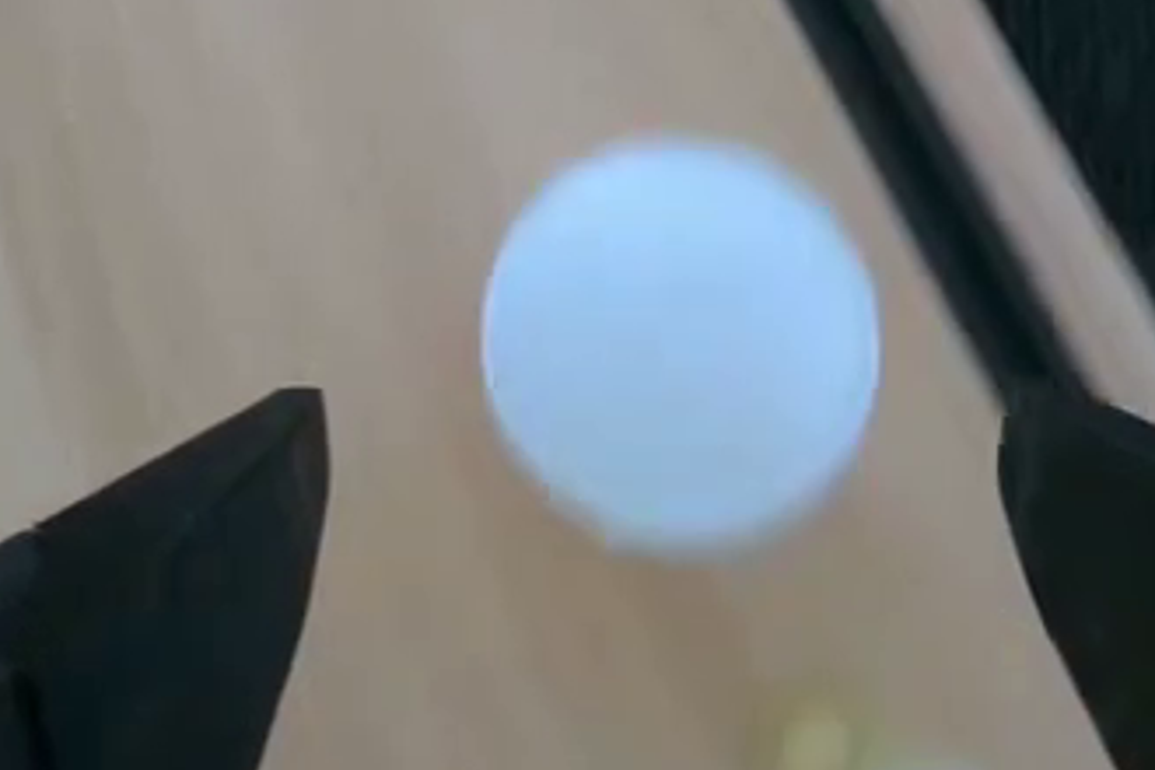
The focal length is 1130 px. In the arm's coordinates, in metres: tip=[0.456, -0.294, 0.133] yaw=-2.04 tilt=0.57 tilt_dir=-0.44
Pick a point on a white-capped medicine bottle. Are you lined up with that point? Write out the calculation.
White-capped medicine bottle: at (680, 337)
Going straight down, the gripper lands at: (660, 435)
Offset right in the picture ≈ 0.002 m
Offset up in the picture ≈ 0.010 m
Picture right, in the arm's axes = (cos(yaw), sin(yaw)) = (cos(-2.04), sin(-2.04)) = (-0.452, -0.892)
Picture up, in the arm's axes = (-sin(yaw), cos(yaw)) = (0.892, -0.452)
Move = offset right × picture right + offset up × picture up = 0.002 × (-0.452, -0.892) + 0.010 × (0.892, -0.452) = (0.008, -0.006) m
Goal = tip + move = (0.456, -0.294) + (0.008, -0.006) = (0.464, -0.300) m
Length of the move = √(0.008² + (-0.006)²) = 0.010 m
Lined up (within 0.02 m)? 0.010 < 0.02, so yes
